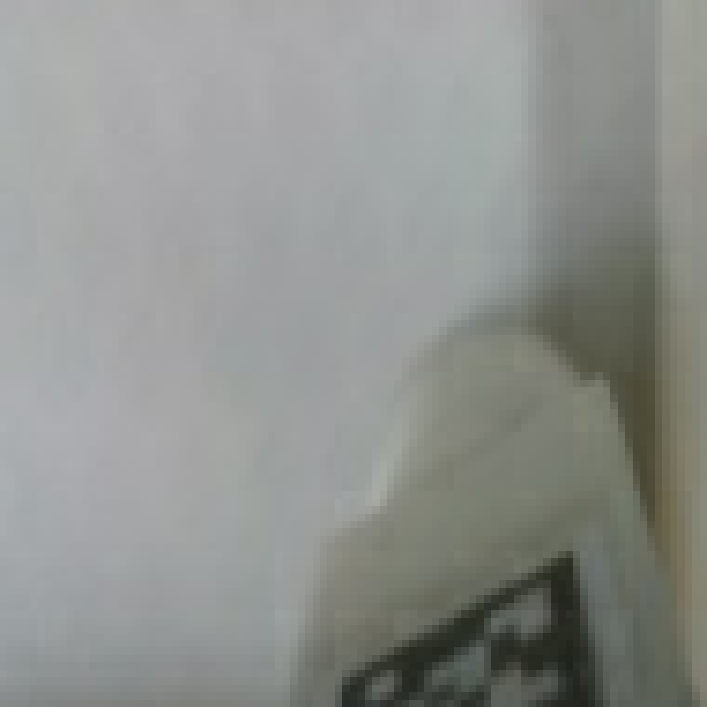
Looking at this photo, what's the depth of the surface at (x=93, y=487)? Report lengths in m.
0.149 meters.
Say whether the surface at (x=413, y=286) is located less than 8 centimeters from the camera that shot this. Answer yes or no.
No.
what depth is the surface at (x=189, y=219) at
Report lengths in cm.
14.4 centimeters.
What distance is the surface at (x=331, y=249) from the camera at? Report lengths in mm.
143 millimeters.
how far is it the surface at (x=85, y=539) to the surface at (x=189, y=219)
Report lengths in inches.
1.1 inches.
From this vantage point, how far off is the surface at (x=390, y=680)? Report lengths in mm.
94 millimeters.
